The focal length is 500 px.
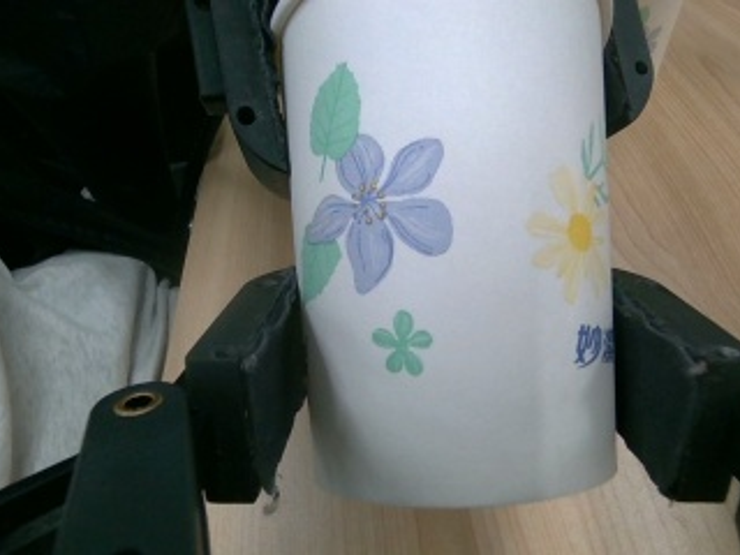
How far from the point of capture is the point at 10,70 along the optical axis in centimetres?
29.7

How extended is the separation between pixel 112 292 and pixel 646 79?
28.7cm

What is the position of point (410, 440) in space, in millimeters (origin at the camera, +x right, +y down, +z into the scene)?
(6, 23, 69)

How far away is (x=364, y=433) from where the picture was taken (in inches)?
2.88

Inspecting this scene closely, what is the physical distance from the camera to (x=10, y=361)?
0.239 metres

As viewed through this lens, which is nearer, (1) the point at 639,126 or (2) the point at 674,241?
(2) the point at 674,241

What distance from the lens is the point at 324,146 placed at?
7.9 cm

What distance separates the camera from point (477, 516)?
0.183 meters

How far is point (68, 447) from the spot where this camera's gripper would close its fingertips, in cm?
19.2

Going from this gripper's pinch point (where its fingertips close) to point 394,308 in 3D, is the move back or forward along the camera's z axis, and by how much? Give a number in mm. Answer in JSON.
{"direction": "back", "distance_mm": 37}

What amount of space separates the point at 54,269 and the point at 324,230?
280 mm

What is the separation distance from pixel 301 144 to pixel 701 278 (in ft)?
0.698

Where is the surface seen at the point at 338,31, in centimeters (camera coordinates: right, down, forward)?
(-0.4, -3.7, 7.5)

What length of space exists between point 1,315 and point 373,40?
0.255 metres

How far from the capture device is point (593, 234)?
0.076m

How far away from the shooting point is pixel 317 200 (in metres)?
0.081

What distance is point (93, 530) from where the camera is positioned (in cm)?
4.9

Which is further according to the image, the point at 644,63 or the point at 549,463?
the point at 644,63

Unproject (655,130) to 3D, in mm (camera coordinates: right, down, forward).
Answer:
(169, -87, 284)

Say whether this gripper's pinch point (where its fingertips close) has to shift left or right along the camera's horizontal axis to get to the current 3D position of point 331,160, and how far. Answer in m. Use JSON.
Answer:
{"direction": "left", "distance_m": 0.023}

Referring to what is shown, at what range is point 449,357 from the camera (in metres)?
0.071

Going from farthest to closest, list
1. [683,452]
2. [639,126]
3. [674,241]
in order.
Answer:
[639,126]
[674,241]
[683,452]

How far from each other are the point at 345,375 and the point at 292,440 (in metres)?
0.155

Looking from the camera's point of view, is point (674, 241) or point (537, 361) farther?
point (674, 241)

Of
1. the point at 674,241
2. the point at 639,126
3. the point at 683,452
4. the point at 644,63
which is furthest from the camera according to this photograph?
the point at 639,126

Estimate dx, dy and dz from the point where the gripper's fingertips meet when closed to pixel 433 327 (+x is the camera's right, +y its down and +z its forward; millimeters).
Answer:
(-8, 1, -39)

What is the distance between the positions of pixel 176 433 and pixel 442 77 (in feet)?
0.193
